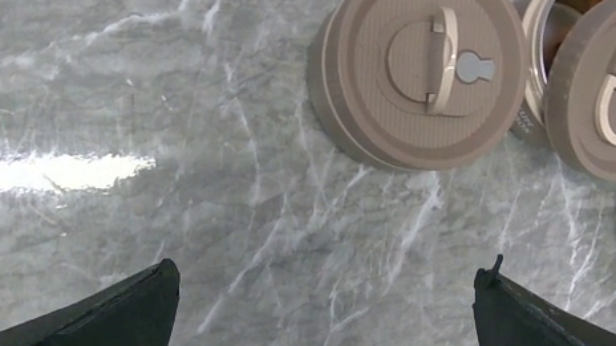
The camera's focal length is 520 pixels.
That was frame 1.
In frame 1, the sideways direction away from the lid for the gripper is left.
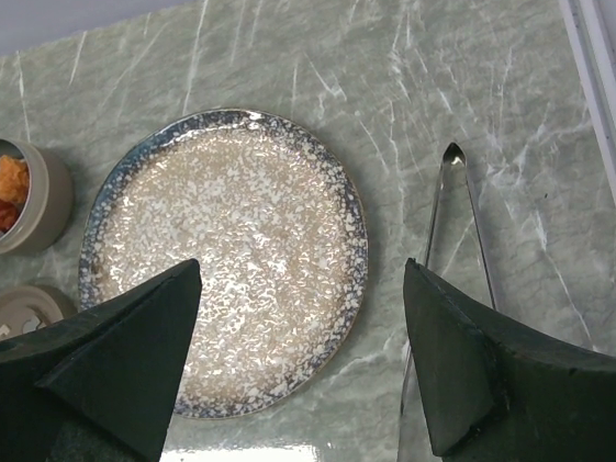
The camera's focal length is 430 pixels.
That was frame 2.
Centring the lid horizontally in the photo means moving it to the right.
